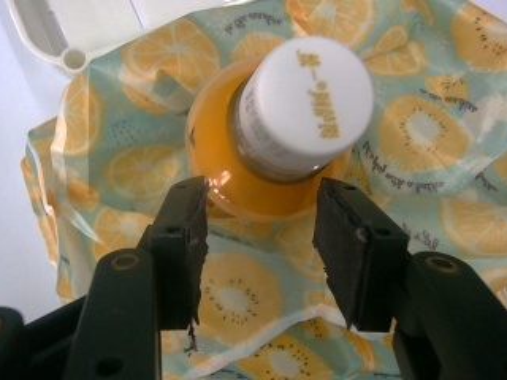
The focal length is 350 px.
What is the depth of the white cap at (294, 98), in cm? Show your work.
True size ≈ 2.8 cm
Edge pixels: (265, 58), (335, 156)
Size in pixels = √((335 - 265)² + (156 - 58)²) = 120 px
Distance = focal length · true size / size in pixels = 350 · 2.8 / 120 = 8.2 cm
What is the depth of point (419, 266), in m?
0.07
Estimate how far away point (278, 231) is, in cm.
17.3
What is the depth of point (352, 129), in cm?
7.9
